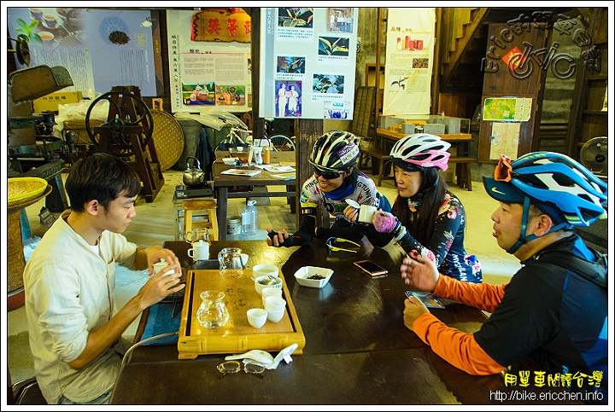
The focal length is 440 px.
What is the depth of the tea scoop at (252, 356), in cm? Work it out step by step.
Edges: (225, 357), (272, 362)
Real size ≈ 14.2 cm
Size in the image = √((272 - 225)² + (362 - 357)²) = 47 px
Distance from the camera = focal length × real size / size in the image = 440 × 14.2 / 47 = 132.9 cm
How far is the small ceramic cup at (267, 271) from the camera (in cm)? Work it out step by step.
Edges: (252, 271), (279, 269)
Real size ≈ 11.1 cm
Size in the image = √((279 - 252)² + (271 - 269)²) = 27 px
Distance from the camera = focal length × real size / size in the image = 440 × 11.1 / 27 = 180.9 cm
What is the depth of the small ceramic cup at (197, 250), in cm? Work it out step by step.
Edges: (187, 250), (209, 250)
Real size ≈ 10.1 cm
Size in the image = 209 - 187 = 22 px
Distance from the camera = focal length × real size / size in the image = 440 × 10.1 / 22 = 202.0 cm
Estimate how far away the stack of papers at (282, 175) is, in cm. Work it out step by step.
Edges: (271, 176), (295, 174)
Real size ≈ 24.9 cm
Size in the image = √((295 - 271)² + (176 - 174)²) = 24 px
Distance from the camera = focal length × real size / size in the image = 440 × 24.9 / 24 = 456.5 cm
